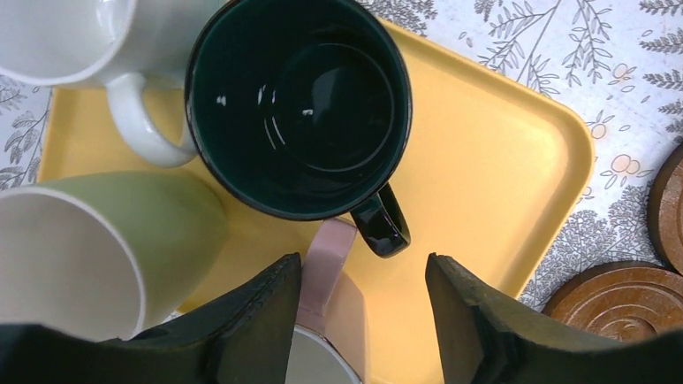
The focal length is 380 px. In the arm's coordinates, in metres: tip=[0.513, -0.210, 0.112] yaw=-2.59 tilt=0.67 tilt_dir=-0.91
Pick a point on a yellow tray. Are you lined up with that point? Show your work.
Yellow tray: at (494, 176)
Going straight down, the gripper lands at: (376, 243)
Error right in the image ≈ 0.066 m
Error up in the image ≈ 0.026 m
Image right, in the arm's axes = (cos(yaw), sin(yaw)) = (cos(-2.59), sin(-2.59)) = (-0.852, -0.524)
Image up, in the arm's axes = (-sin(yaw), cos(yaw)) = (0.524, -0.852)
Move = error right × image right + error up × image up = 0.066 × (-0.852, -0.524) + 0.026 × (0.524, -0.852) = (-0.043, -0.057) m
New position = tip + move = (0.513, -0.210) + (-0.043, -0.057) = (0.470, -0.267) m
Distance to move = √((-0.043)² + (-0.057)²) = 0.071 m
Lined up (within 0.02 m)? 0.071 ≥ 0.02, so no
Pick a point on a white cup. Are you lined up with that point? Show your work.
White cup: at (72, 35)
Going straight down, the gripper lands at: (376, 243)
Error right in the image ≈ -0.159 m
Error up in the image ≈ 0.099 m
Image right, in the arm's axes = (cos(yaw), sin(yaw)) = (cos(-2.59), sin(-2.59)) = (-0.852, -0.524)
Image up, in the arm's axes = (-sin(yaw), cos(yaw)) = (0.524, -0.852)
Move = error right × image right + error up × image up = -0.159 × (-0.852, -0.524) + 0.099 × (0.524, -0.852) = (0.187, -0.001) m
New position = tip + move = (0.513, -0.210) + (0.187, -0.001) = (0.700, -0.211) m
Distance to move = √(0.187² + (-0.001)²) = 0.187 m
Lined up (within 0.02 m)? 0.187 ≥ 0.02, so no
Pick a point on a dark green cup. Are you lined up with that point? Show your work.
Dark green cup: at (299, 96)
Going straight down, the gripper lands at: (376, 243)
Error right in the image ≈ -0.042 m
Error up in the image ≈ 0.069 m
Image right, in the arm's axes = (cos(yaw), sin(yaw)) = (cos(-2.59), sin(-2.59)) = (-0.852, -0.524)
Image up, in the arm's axes = (-sin(yaw), cos(yaw)) = (0.524, -0.852)
Move = error right × image right + error up × image up = -0.042 × (-0.852, -0.524) + 0.069 × (0.524, -0.852) = (0.072, -0.037) m
New position = tip + move = (0.513, -0.210) + (0.072, -0.037) = (0.585, -0.247) m
Distance to move = √(0.072² + (-0.037)²) = 0.081 m
Lined up (within 0.02 m)? 0.081 ≥ 0.02, so no
